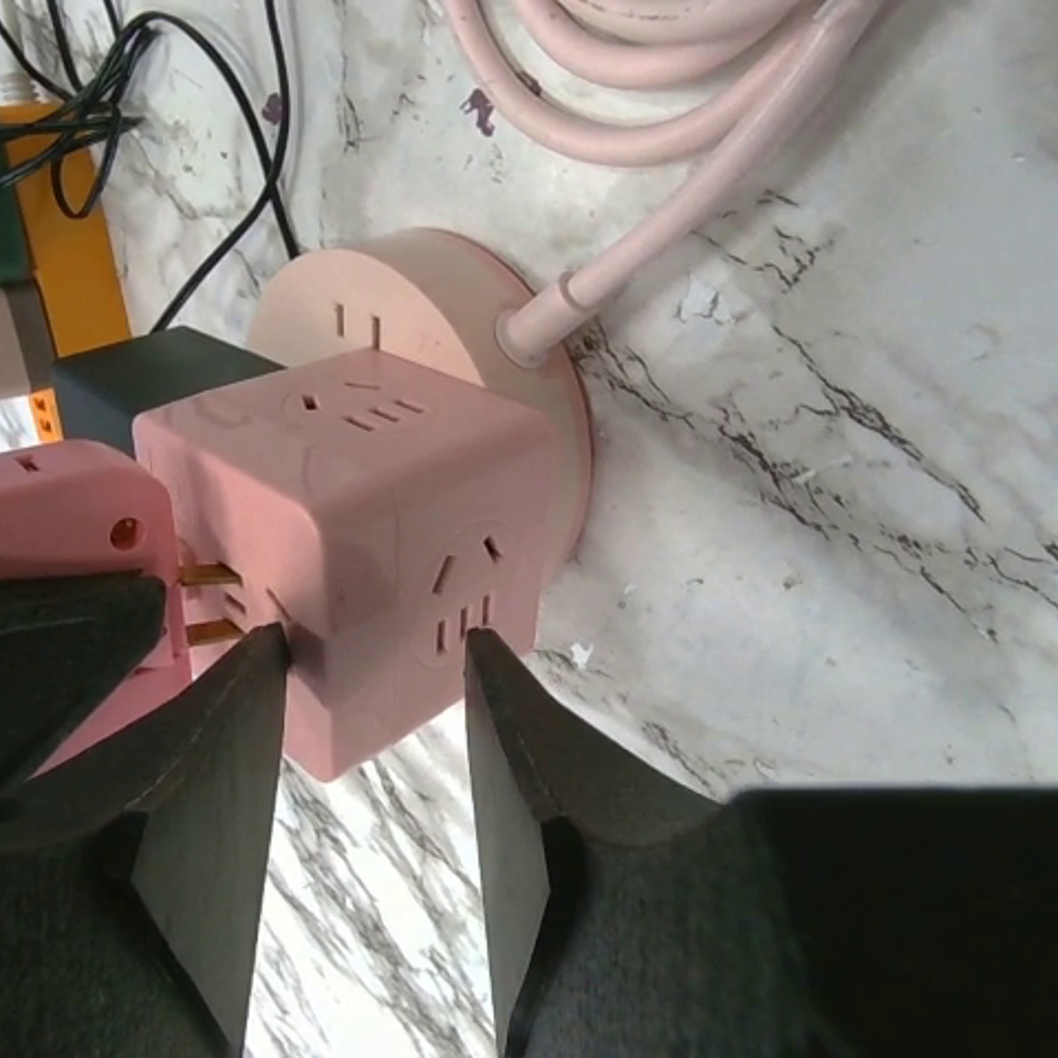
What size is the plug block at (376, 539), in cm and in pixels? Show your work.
True span ≈ 7.0 cm
Opposite edges: (214, 606), (554, 466)
Span in the image = √((554 − 214)² + (606 − 466)²) = 368 px
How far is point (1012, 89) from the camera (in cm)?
12.1
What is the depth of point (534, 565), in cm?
17.7
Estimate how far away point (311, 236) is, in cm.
24.6
